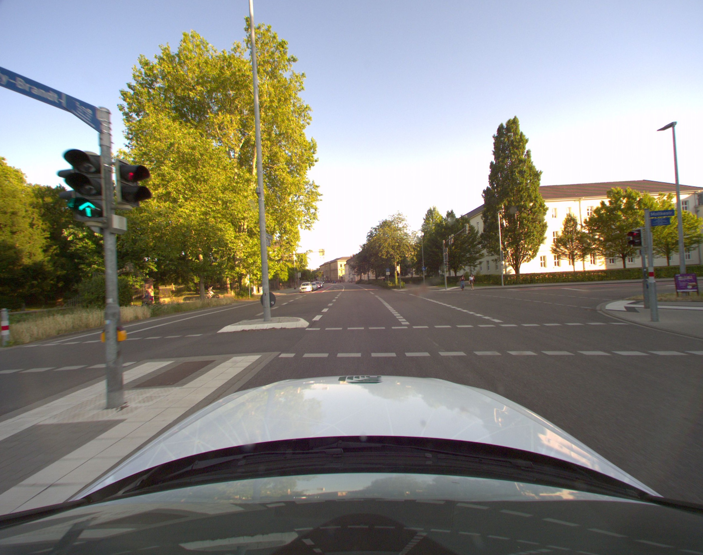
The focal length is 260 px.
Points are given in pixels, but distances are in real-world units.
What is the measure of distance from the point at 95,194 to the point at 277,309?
12.8 m

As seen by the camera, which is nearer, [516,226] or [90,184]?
[90,184]

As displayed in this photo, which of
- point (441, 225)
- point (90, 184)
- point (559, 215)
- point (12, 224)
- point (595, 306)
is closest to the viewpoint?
point (90, 184)

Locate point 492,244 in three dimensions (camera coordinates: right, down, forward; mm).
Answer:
(18405, -4135, 35440)

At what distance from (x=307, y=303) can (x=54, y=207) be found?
47171 millimetres

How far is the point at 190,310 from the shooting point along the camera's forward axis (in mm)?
17484

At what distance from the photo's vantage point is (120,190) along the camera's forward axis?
339cm

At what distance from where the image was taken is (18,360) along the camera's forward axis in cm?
664

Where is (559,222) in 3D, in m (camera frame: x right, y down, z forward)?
(34.65, -9.08, 44.77)

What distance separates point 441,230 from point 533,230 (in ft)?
40.5

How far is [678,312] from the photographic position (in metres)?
9.38

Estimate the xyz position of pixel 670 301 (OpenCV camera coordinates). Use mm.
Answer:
(14766, 1183, 12348)

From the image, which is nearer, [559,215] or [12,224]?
[12,224]

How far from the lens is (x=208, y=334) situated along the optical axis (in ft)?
28.1

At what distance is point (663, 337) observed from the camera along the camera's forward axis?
20.4 ft

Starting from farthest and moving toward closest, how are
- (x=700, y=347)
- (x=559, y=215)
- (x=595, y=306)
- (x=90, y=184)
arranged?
1. (x=559, y=215)
2. (x=595, y=306)
3. (x=700, y=347)
4. (x=90, y=184)

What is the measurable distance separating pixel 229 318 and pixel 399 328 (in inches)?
332

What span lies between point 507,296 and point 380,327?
44.1 feet

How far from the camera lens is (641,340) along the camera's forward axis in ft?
19.8

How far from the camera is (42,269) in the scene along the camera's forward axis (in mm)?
23886

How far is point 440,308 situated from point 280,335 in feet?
26.7

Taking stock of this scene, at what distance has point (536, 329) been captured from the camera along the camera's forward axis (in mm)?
7543

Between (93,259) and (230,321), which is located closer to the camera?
(230,321)
